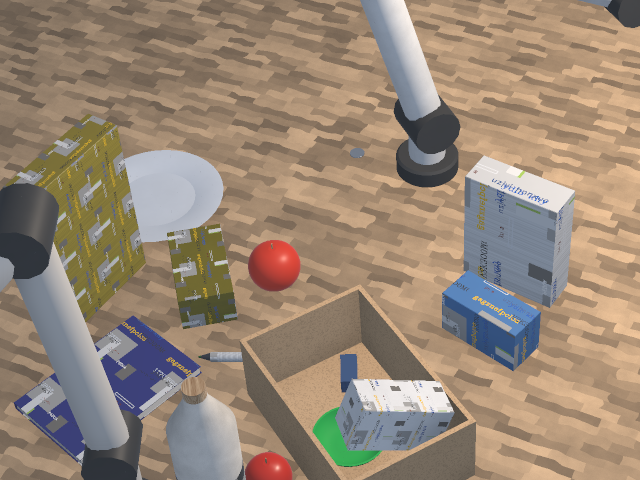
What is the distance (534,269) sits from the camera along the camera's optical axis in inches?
83.72

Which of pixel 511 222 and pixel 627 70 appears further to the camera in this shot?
pixel 627 70

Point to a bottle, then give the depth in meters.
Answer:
(203, 436), 1.707 meters

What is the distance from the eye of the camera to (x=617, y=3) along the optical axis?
2.134 metres

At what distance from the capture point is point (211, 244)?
2217 mm

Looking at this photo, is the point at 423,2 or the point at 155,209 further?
the point at 423,2

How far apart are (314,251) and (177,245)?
0.739 feet

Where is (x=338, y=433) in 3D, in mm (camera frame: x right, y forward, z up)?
(26, 2007, -276)

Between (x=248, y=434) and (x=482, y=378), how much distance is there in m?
0.354

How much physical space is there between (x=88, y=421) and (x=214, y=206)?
0.683m

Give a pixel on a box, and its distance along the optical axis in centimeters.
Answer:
(490, 320), 204.6 centimeters

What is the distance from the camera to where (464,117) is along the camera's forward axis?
8.202 feet

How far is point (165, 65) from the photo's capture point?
266.4 centimetres

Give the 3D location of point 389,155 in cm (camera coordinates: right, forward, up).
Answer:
(12.1, 244.0, 14.7)

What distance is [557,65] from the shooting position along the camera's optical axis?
2590mm

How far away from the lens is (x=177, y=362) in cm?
211.1

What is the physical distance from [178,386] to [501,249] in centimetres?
53.1

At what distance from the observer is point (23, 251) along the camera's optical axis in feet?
4.975

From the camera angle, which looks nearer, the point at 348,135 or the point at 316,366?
the point at 316,366
